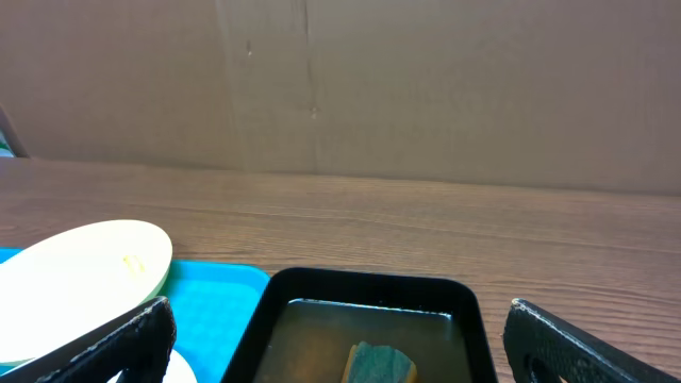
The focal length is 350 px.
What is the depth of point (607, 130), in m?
0.509
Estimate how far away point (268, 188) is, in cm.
59.5
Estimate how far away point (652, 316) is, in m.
0.319
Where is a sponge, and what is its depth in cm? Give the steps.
Position in the image: (381, 361)
Opposite edges: (348, 362), (412, 362)
Size in pixels = 412 - 348 = 64 px
True size ~ 5.0 cm
Depth = focal length * true size / size in pixels = 350 * 5.0 / 64 = 27.3 cm
